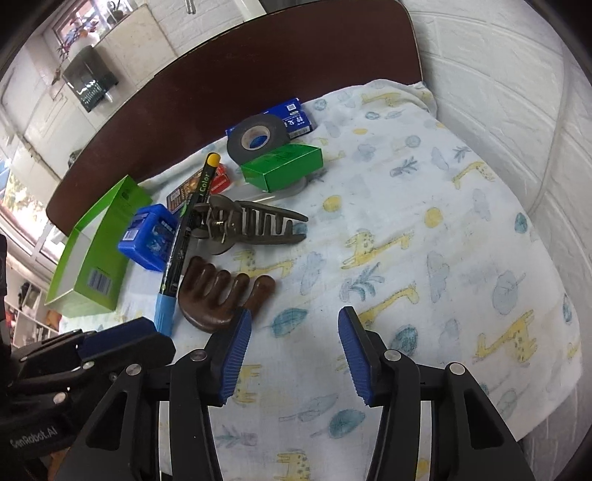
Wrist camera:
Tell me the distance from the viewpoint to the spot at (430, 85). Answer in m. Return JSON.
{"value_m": 0.230}
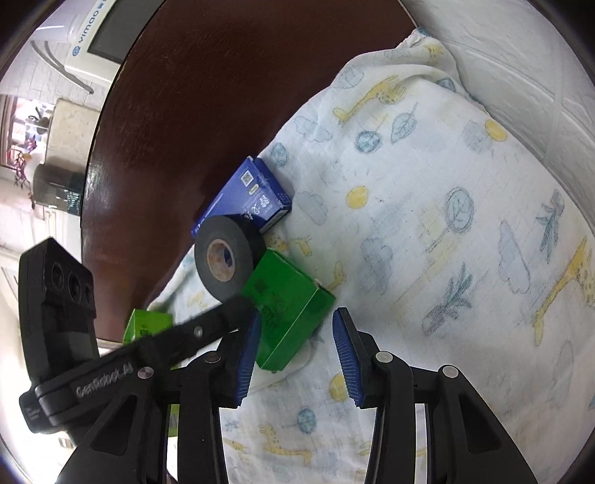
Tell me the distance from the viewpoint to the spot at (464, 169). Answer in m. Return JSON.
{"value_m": 0.089}
